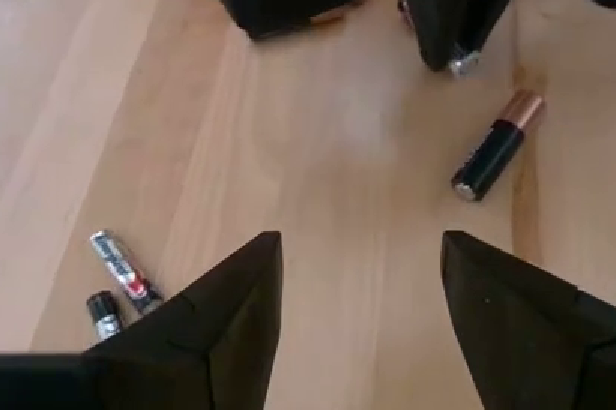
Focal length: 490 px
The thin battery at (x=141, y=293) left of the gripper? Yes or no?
Yes
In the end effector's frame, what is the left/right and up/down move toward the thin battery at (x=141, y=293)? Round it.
Go 8 cm left and 5 cm down.
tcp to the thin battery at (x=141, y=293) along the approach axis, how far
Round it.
7 cm more.
